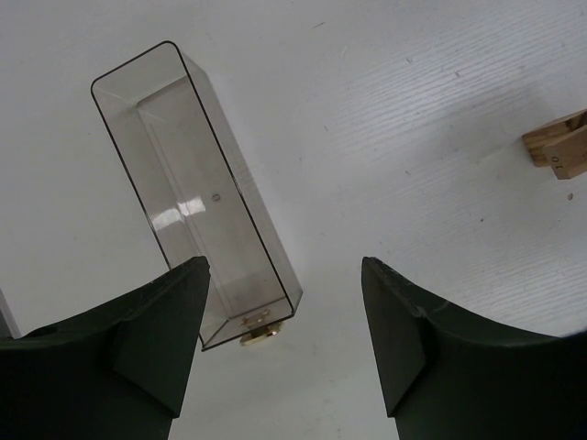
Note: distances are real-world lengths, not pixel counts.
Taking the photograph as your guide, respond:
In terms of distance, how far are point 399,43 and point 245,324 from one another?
265 millimetres

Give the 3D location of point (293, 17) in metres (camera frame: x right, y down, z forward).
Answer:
(-0.002, -0.178, 0.306)

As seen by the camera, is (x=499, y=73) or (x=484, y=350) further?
(x=499, y=73)

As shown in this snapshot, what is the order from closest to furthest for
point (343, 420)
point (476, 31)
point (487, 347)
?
1. point (487, 347)
2. point (476, 31)
3. point (343, 420)

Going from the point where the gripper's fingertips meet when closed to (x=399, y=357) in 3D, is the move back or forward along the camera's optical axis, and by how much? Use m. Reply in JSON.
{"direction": "back", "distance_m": 0.056}

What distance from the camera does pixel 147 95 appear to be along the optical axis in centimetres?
32.7

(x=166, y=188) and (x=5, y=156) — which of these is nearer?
(x=166, y=188)

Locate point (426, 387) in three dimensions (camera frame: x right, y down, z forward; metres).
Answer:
(0.027, 0.034, 0.075)

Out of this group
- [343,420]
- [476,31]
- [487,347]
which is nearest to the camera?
[487,347]

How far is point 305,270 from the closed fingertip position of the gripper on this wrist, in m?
0.175

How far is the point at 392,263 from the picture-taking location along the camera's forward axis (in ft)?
1.025

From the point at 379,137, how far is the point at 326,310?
0.158 m

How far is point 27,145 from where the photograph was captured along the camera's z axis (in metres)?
0.348

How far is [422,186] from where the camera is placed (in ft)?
0.996

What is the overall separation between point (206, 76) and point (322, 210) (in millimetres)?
158

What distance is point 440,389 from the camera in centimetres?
6.8

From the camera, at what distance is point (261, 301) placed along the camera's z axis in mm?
330

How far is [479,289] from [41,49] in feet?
1.499

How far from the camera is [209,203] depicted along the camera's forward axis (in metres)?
0.329

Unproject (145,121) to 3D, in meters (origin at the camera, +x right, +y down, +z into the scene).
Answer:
(-0.140, -0.096, 0.331)

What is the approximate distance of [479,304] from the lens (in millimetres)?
305

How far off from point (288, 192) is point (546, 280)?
0.229 meters

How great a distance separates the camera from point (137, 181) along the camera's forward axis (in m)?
0.280

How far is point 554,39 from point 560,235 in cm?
15.6

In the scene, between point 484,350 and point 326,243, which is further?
point 326,243

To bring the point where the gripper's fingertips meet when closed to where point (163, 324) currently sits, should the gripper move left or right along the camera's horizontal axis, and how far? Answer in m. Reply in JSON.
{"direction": "left", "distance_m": 0.031}

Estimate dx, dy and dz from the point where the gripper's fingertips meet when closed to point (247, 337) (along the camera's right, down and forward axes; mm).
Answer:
(-34, 77, 146)
